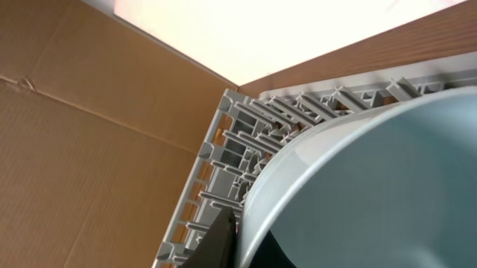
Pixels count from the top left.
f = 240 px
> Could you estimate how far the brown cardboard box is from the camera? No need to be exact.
It's about 21 inches away.
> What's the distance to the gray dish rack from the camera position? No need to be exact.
It's 8 inches away.
